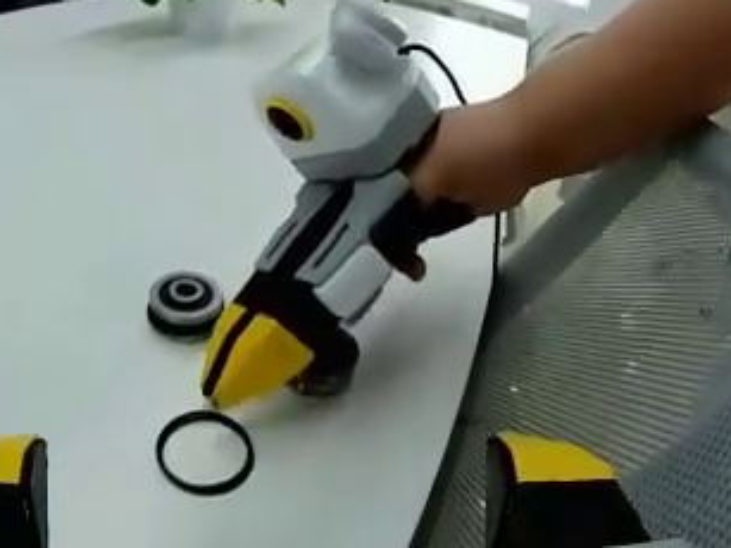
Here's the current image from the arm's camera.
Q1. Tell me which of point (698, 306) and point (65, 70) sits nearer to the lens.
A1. Point (698, 306).

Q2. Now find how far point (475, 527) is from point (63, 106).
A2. 58.1 cm.

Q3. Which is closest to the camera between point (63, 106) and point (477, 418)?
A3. Point (477, 418).

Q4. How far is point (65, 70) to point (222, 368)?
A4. 61.0 cm.

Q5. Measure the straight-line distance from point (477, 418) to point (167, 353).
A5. 18.9 cm.

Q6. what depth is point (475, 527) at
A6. 22.2 cm.

